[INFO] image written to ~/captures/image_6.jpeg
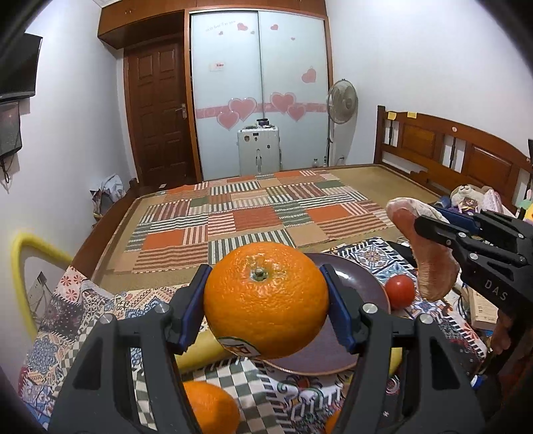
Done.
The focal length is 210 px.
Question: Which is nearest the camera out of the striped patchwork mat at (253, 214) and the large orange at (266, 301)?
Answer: large orange

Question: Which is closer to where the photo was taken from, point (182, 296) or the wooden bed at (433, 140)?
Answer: point (182, 296)

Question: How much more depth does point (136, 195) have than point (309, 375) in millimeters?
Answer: 972

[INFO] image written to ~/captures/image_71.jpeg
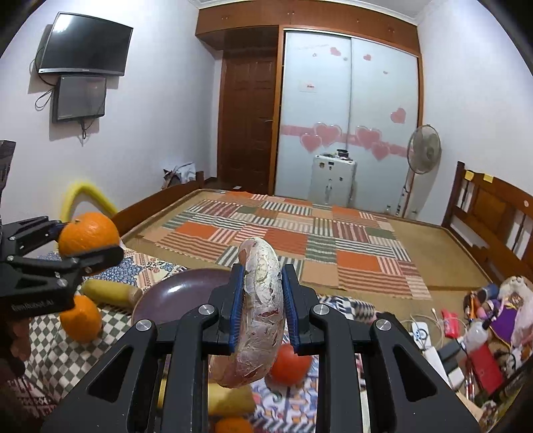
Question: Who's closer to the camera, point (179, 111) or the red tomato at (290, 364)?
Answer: red tomato at (290, 364)

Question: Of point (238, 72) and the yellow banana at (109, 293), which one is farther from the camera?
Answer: point (238, 72)

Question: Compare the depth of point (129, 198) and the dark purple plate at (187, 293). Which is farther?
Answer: point (129, 198)

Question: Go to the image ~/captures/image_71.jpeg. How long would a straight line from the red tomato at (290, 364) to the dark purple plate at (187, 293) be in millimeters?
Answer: 184

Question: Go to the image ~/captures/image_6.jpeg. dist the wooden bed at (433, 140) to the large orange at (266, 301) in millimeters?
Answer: 1484

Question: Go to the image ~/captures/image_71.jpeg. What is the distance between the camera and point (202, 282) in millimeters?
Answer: 304

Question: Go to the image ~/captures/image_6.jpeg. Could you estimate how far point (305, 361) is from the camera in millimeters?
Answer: 171

